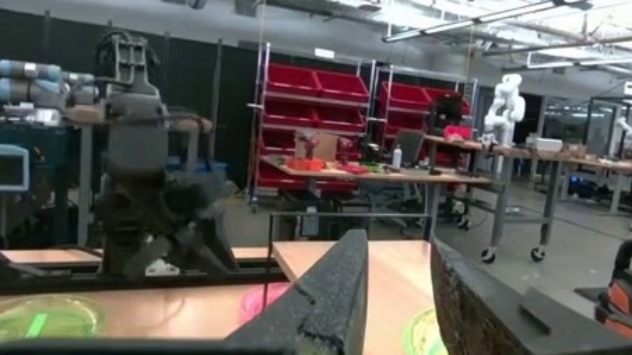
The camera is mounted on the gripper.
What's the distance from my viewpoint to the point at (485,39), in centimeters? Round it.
531
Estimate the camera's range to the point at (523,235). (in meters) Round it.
4.22
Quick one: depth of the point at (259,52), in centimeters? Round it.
462
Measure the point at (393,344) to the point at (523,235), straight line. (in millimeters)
4403
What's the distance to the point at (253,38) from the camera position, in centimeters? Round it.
511
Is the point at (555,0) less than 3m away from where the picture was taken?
No
